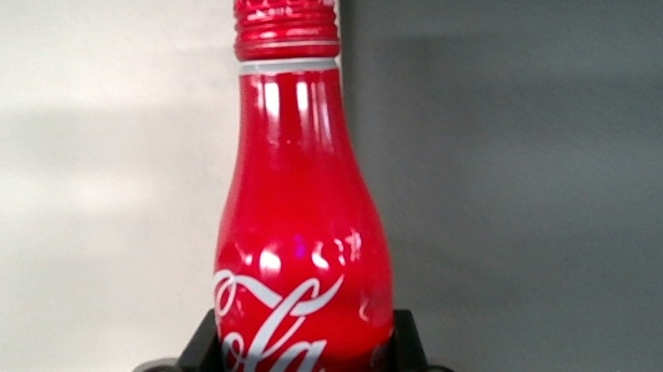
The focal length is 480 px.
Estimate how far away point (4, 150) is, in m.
0.237
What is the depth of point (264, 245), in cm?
11.9
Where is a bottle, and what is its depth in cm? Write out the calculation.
Location: (301, 257)
Edge pixels: (220, 224), (381, 224)
Apparent size = 381 - 220 = 161 px
True size ~ 4.3 cm
Distance = focal length * true size / apparent size = 480 * 4.3 / 161 = 12.8 cm
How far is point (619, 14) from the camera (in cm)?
22.2
